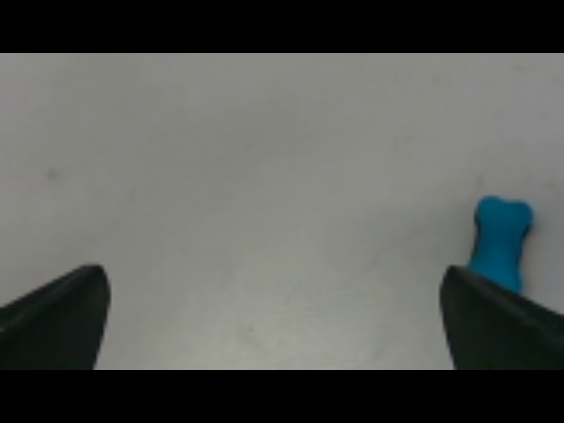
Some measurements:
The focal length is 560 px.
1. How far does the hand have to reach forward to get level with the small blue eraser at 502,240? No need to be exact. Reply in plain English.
Close to 6 inches.
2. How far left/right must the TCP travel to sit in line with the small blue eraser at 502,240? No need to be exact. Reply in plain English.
Best guess: 6 inches to the right.
